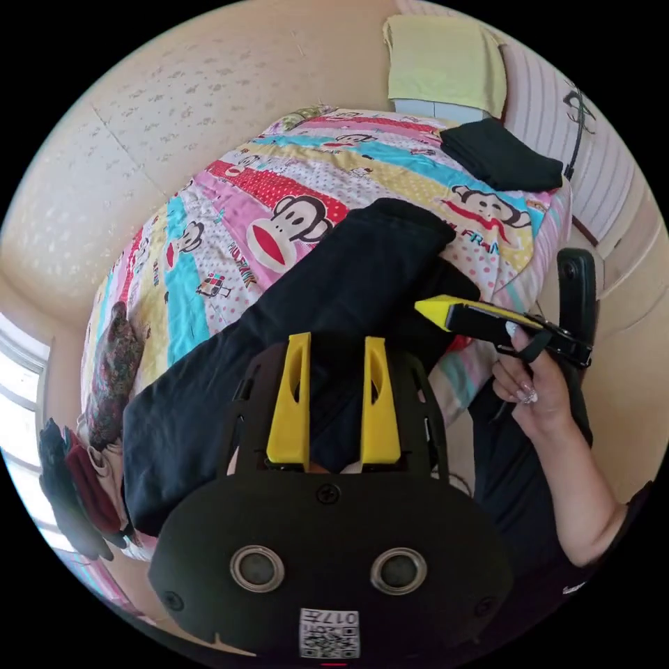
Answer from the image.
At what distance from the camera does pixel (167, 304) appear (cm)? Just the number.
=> 37.7
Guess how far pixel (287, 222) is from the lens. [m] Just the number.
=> 0.366
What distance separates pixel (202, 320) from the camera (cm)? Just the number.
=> 31.3
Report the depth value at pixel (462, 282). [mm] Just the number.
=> 194
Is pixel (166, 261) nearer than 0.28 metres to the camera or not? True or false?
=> False
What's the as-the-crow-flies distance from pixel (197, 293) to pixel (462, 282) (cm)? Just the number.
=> 47.4
